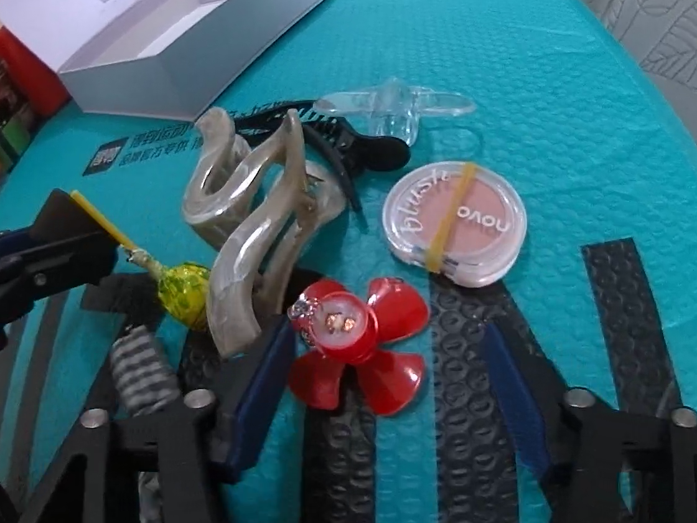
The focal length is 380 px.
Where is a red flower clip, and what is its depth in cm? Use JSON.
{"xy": [343, 330], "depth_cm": 10.5}
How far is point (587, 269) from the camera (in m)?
0.130
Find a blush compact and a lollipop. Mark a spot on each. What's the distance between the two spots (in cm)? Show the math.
Blush compact: pixel (454, 218), depth ~ 14.1 cm
Lollipop: pixel (181, 288), depth ~ 12.2 cm
Gap across the image ~ 10.2 cm
Depth gap = 14.1 - 12.2 = 1.9 cm
Straight-line distance = sqrt(gap across the image**2 + depth gap**2) = sqrt(10.2**2 + 1.9**2) = 10.4 cm
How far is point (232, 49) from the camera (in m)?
0.248
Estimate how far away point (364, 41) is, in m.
0.261
